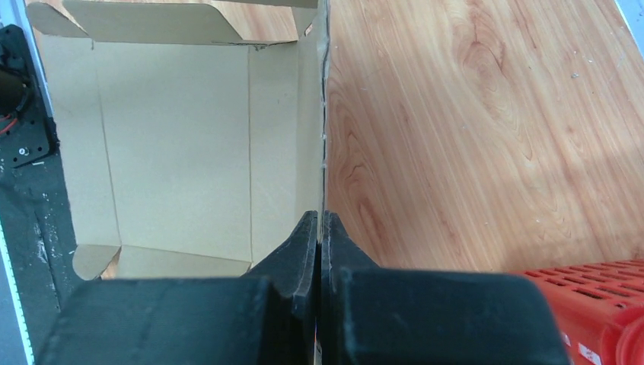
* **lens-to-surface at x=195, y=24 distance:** 31.5cm
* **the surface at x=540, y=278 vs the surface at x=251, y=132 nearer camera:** the surface at x=540, y=278
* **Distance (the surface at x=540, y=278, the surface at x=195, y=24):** 40.7cm
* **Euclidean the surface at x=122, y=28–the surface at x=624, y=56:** 54.3cm
